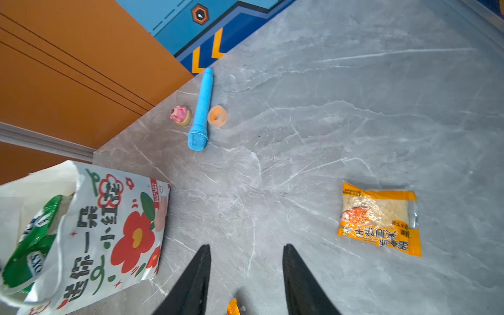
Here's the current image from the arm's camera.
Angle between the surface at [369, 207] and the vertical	70 degrees
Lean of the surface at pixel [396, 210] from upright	64 degrees
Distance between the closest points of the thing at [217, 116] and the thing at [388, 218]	29.9 centimetres
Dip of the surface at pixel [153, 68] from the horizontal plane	90 degrees
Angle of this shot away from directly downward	32 degrees
